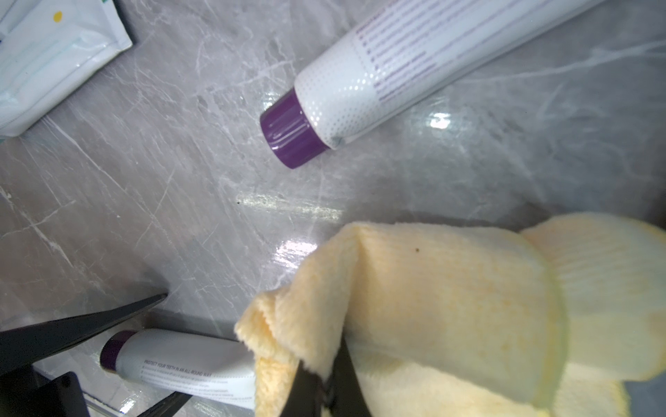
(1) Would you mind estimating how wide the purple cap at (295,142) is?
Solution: 1.8 cm
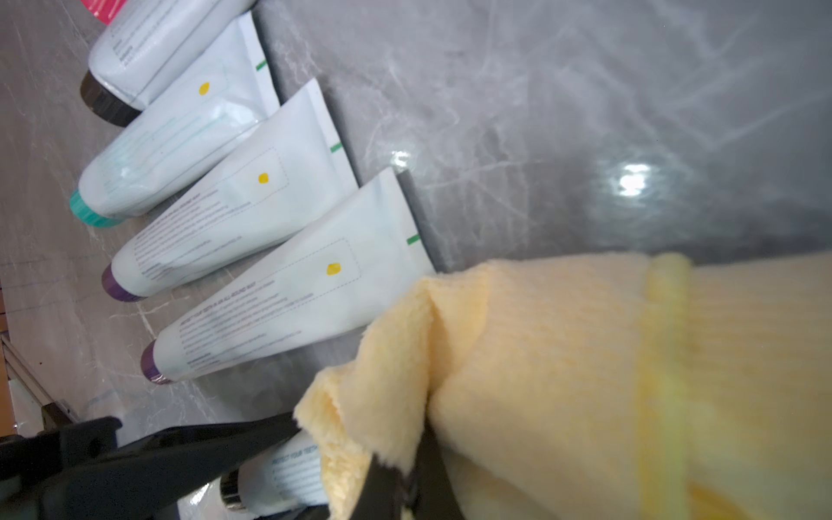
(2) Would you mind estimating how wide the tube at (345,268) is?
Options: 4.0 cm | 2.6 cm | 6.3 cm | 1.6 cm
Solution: 4.0 cm
